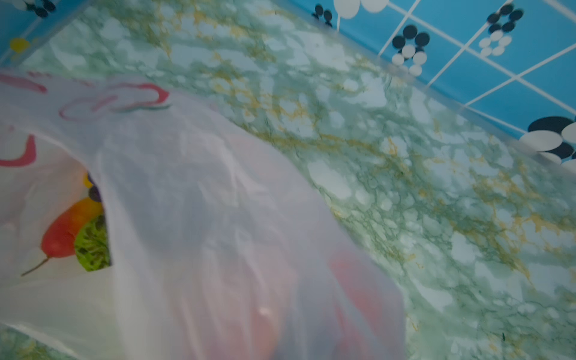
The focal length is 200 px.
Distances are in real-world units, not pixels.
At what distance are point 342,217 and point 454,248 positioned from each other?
0.191 m

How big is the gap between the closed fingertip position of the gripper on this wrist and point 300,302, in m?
0.155

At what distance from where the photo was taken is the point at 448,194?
35.5 cm

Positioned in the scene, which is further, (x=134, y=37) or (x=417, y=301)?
(x=134, y=37)

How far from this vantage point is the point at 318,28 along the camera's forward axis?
0.413 meters

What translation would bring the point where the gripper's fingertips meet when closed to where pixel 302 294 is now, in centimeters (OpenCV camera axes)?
(0.3, 7.5, 13.5)

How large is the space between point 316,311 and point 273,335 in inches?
6.73

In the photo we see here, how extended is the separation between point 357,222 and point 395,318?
136 millimetres

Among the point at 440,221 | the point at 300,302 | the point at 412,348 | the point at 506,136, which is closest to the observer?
the point at 300,302

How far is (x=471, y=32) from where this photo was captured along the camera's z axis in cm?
32.4

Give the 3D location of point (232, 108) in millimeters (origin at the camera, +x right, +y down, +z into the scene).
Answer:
(-116, -112, 352)

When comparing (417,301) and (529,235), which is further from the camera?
(529,235)

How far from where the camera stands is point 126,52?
0.356m

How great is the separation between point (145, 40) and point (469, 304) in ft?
2.260

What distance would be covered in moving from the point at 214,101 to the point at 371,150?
0.947 feet

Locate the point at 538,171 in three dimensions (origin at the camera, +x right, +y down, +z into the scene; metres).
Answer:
(0.457, -0.008, 0.383)

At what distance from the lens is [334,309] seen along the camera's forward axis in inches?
8.99

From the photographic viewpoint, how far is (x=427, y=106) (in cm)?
39.5

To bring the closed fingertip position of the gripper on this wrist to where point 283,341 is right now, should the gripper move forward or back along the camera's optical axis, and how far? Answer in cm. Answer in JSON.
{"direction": "back", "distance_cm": 3.5}

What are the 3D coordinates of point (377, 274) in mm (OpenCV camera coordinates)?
(118, 138, 304)

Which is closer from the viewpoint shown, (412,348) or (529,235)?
(412,348)

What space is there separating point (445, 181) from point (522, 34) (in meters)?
0.226

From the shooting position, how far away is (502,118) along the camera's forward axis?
0.401m

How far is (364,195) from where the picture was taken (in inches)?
13.36

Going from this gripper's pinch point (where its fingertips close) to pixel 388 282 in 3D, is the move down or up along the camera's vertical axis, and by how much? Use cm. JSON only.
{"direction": "down", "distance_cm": 10.0}

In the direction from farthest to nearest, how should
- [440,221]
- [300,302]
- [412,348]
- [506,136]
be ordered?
[506,136]
[440,221]
[412,348]
[300,302]

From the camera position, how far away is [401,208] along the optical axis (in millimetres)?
340
